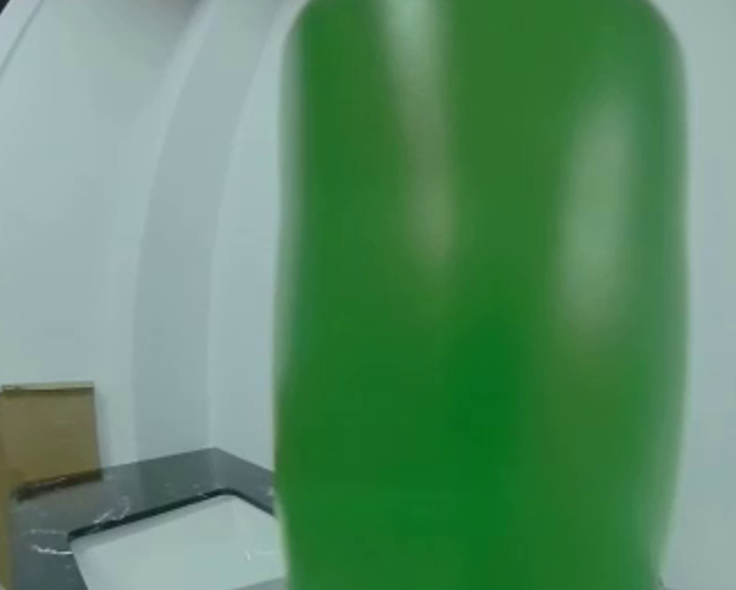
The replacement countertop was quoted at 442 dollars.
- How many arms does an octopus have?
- Eight arms
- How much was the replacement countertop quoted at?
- It was quoted at 442 dollars.
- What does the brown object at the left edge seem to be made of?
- Probably cardboard
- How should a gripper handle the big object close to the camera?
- Grip it gently around its sides and move slowly, since its surface looks smooth and could be slippery.
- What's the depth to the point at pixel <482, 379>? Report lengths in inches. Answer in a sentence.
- The distance between the camera and the point at pixel <482, 379> comes out to 1.4in.
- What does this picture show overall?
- A large, blurry, shiny green object fills much of the view, with a dark countertop around a white recess and a brown box-like object behind it against pale walls.
